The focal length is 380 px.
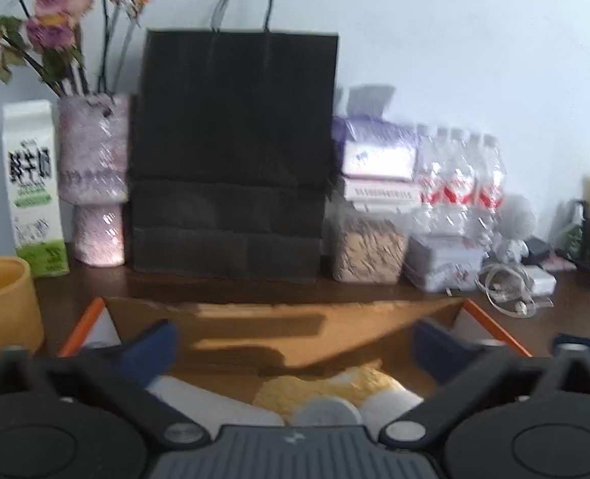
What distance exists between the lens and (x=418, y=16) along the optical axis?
50.7 cm

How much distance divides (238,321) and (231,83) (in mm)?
295

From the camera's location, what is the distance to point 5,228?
0.566 metres

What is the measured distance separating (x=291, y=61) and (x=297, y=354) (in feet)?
1.096

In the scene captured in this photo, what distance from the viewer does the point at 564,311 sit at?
1.480 ft

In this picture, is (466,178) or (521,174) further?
(521,174)

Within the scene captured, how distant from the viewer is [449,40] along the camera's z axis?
0.522 m

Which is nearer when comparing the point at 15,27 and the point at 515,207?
the point at 15,27

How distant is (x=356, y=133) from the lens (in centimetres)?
43.4

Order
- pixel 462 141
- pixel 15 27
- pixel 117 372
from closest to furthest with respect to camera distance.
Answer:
pixel 117 372 → pixel 15 27 → pixel 462 141

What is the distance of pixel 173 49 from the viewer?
42.0cm

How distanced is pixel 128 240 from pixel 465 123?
562mm

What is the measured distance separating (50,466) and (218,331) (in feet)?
0.865

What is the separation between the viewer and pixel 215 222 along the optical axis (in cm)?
48.4

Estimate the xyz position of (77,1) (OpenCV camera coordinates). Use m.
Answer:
(-0.241, -0.260, 0.307)

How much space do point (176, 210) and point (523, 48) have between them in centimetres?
64.4

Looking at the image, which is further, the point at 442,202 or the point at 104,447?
the point at 442,202

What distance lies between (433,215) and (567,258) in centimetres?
34.9

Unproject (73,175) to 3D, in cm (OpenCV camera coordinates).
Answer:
(-29.1, -8.3, 43.4)

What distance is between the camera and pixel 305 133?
0.452 m

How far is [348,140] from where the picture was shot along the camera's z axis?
0.435 meters

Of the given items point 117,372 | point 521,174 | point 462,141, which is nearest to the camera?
point 117,372

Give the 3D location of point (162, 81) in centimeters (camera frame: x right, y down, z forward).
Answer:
(-16.7, -19.8, 42.9)
